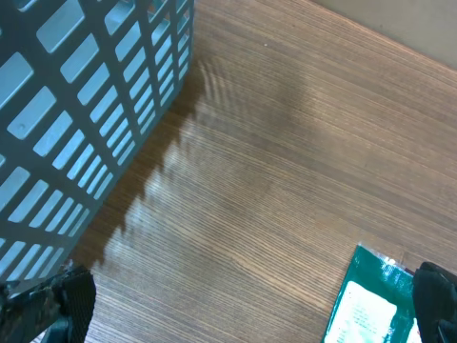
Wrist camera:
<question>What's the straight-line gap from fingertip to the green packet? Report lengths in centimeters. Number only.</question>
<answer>25.9</answer>
